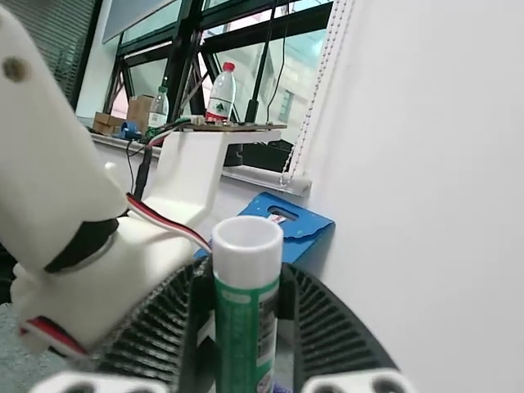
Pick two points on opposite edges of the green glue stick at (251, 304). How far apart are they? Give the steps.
Physical size ≈ 1.9 cm
Endpoints: (216, 304), (276, 304)
Apparent size = 276 − 216 = 60 px
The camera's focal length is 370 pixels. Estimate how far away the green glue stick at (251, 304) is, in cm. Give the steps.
Depth = focal length × physical size ÷ apparent size = 370 × 1.9 ÷ 60 = 11.7 cm
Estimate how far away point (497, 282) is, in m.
0.408
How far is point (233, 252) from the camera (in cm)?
10.9
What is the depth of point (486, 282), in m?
0.415
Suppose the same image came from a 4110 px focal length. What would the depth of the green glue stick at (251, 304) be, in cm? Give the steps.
Depth = focal length × physical size ÷ apparent size = 4110 × 1.9 ÷ 60 = 130.2 cm
